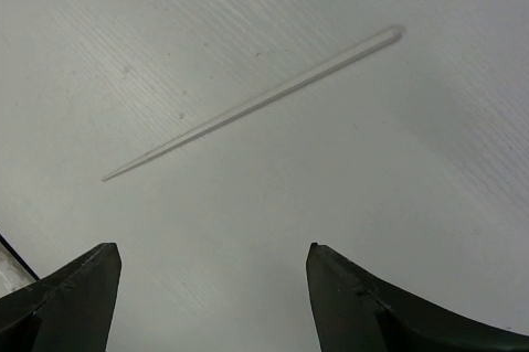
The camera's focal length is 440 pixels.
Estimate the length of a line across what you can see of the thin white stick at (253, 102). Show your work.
Actual size ≈ 23.4 cm
Edges: (101, 179), (402, 29)
Size in pixels = sqrt((402 - 101)^2 + (179 - 29)^2) = 336 px
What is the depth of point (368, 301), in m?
0.090
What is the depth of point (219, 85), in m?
0.289
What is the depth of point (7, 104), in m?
0.364
